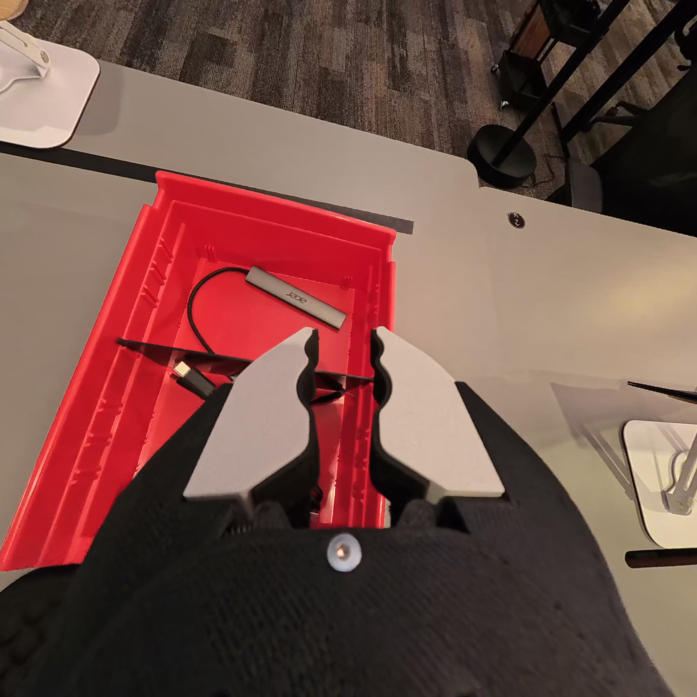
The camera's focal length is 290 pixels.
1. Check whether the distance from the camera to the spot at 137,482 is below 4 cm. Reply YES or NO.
NO
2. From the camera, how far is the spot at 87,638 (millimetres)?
44 mm
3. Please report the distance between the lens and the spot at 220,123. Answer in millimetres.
399 mm
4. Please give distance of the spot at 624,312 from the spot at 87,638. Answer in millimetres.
722 mm
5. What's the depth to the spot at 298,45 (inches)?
61.6 in
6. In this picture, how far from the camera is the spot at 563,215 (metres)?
0.564 m
